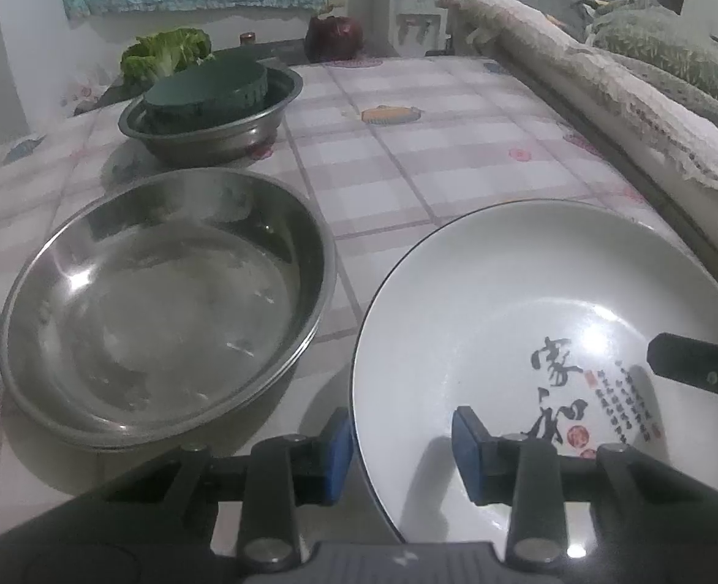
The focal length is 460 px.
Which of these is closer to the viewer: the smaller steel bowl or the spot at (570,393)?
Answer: spot at (570,393)
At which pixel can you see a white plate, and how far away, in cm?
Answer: (522,322), 19.4 cm
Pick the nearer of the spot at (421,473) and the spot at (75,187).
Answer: spot at (421,473)
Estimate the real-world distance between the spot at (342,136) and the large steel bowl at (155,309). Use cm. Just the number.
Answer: 23.0
